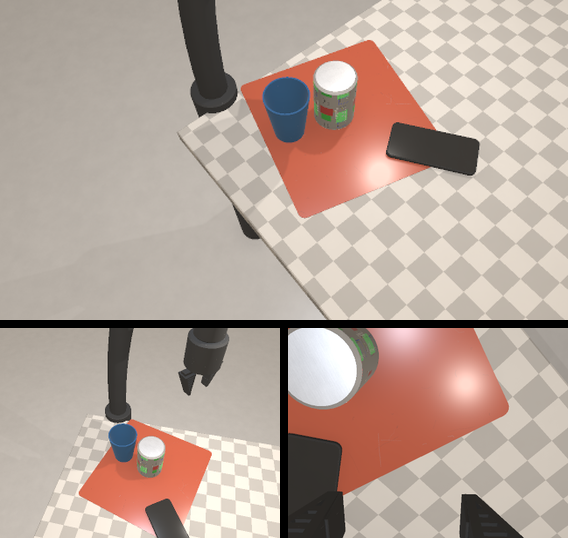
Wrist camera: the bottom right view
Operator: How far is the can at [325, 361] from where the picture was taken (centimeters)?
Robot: 28.7 cm
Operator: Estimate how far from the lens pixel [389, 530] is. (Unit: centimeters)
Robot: 47.2 cm
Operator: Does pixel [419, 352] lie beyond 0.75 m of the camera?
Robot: No
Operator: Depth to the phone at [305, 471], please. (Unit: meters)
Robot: 0.432 m
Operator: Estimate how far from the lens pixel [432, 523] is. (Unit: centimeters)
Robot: 46.8 cm
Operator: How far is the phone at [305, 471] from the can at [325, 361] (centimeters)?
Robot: 19.4 cm
